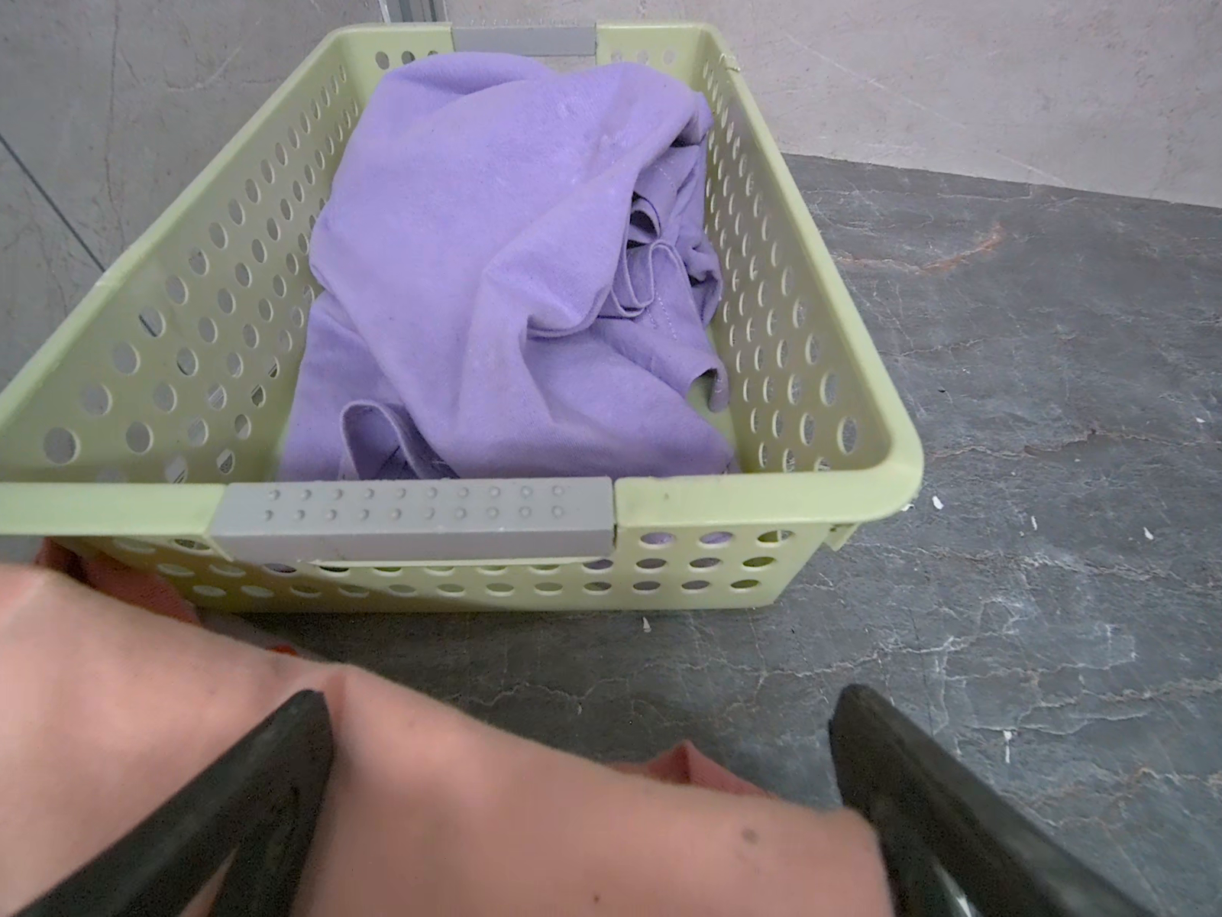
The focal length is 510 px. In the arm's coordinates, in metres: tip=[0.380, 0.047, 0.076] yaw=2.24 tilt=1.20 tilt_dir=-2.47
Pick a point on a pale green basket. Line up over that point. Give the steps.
Pale green basket: at (137, 418)
Spot straight below the gripper: (580, 803)
Offset right in the image ≈ -0.127 m
Offset up in the image ≈ 0.080 m
Image right, in the arm's axes = (cos(yaw), sin(yaw)) = (cos(2.24), sin(2.24)) = (-0.620, 0.784)
Image up, in the arm's axes = (-sin(yaw), cos(yaw)) = (-0.784, -0.620)
Move = offset right × image right + offset up × image up = -0.127 × (-0.620, 0.784) + 0.080 × (-0.784, -0.620) = (0.016, -0.149) m
Goal = tip + move = (0.380, 0.047) + (0.016, -0.149) = (0.396, -0.102) m
Length of the move = √(0.016² + (-0.149)²) = 0.150 m
Lined up before moving (within 0.02 m)? 0.150 ≥ 0.02, so no
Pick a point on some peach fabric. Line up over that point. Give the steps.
Peach fabric: at (40, 704)
Spot straight below the gripper: (580, 803)
Offset right in the image ≈ -0.096 m
Offset up in the image ≈ 0.004 m
Image right, in the arm's axes = (cos(yaw), sin(yaw)) = (cos(2.24), sin(2.24)) = (-0.620, 0.784)
Image up, in the arm's axes = (-sin(yaw), cos(yaw)) = (-0.784, -0.620)
Move = offset right × image right + offset up × image up = -0.096 × (-0.620, 0.784) + 0.004 × (-0.784, -0.620) = (0.056, -0.078) m
Goal = tip + move = (0.380, 0.047) + (0.056, -0.078) = (0.436, -0.031) m
Length of the move = √(0.056² + (-0.078)²) = 0.096 m
Lined up before moving (within 0.02 m)? 0.096 ≥ 0.02, so no
